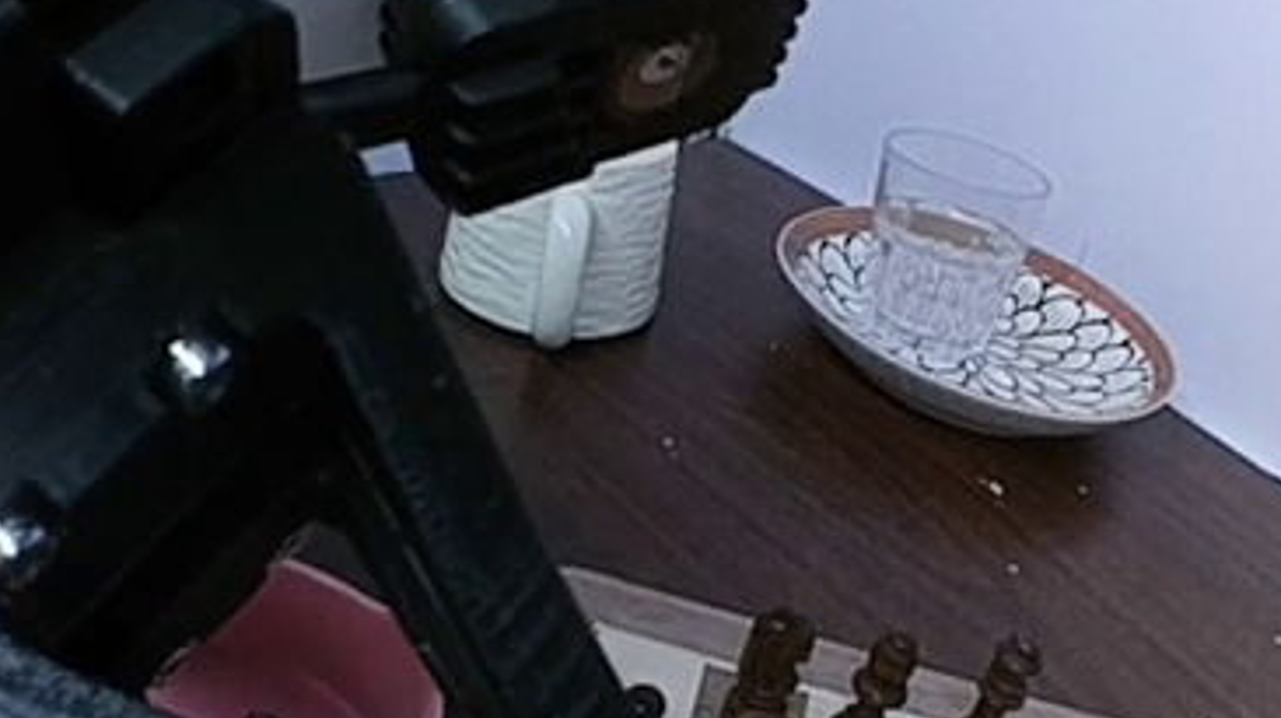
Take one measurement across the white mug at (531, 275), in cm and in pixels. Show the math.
Physical span ≈ 9.8 cm
Edges: (455, 301), (668, 230)
Apparent span = √((668 − 455)² + (301 − 230)²) = 225 px
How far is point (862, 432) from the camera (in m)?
0.50
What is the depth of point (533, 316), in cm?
47.7
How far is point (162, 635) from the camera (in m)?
0.12
